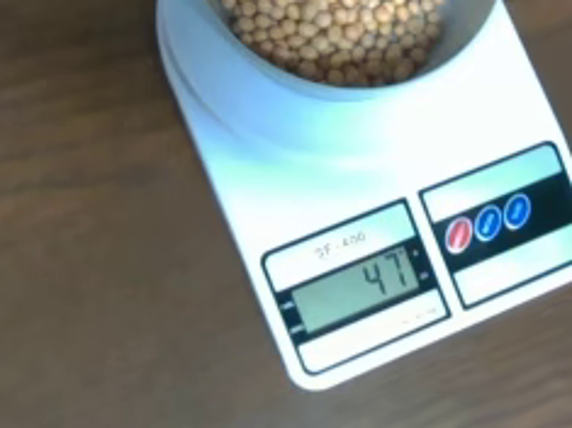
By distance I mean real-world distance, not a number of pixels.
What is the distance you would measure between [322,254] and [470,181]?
7.3 cm

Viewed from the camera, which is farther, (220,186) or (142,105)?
(142,105)

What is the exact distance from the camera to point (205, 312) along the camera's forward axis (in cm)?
34.6

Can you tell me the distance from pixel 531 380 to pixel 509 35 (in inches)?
6.17

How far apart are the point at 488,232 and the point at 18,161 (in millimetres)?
205

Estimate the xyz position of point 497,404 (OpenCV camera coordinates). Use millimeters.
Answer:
(95, 86, 344)

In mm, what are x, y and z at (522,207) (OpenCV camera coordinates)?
(105, -3, 342)

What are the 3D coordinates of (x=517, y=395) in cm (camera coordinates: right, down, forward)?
(10.4, 8.2, 34.5)

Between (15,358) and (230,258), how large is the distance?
0.319 ft

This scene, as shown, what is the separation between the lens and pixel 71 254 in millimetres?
348

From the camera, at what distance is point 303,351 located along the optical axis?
32.8 cm

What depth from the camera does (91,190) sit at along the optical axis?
35.3 cm

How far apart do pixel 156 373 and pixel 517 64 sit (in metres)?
0.208

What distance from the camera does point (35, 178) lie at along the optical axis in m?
0.353

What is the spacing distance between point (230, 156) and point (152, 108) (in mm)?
50

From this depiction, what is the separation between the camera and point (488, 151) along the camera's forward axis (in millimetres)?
343

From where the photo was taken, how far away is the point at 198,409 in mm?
338

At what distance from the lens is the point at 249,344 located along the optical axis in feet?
1.128

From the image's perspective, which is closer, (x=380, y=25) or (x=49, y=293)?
(x=380, y=25)

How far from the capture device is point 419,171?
0.339 m

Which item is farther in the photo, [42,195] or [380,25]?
[42,195]
